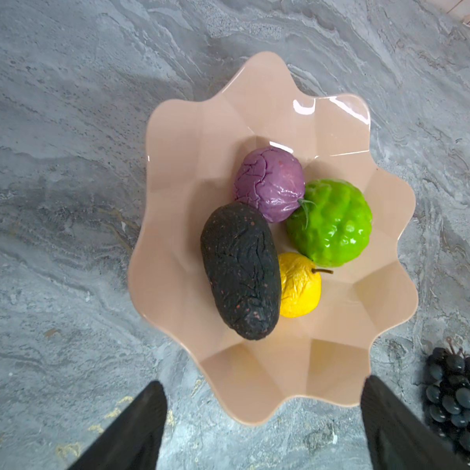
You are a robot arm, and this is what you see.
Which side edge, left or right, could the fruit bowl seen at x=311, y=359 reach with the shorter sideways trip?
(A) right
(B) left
A
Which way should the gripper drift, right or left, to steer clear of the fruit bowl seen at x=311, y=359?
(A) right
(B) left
B
